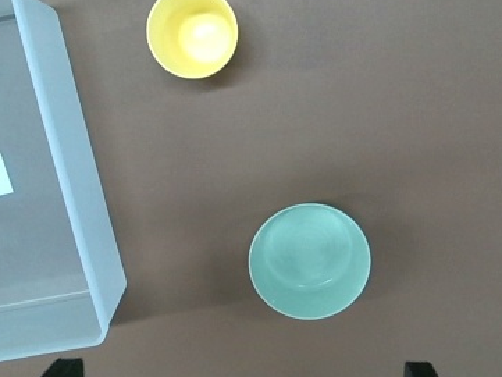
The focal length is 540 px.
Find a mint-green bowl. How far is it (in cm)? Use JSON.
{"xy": [309, 253], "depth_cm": 57.7}
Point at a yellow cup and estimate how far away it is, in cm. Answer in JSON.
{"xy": [191, 21], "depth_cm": 52.3}
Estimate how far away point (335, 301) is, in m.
0.553
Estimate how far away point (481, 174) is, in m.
0.558
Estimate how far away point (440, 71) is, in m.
0.538
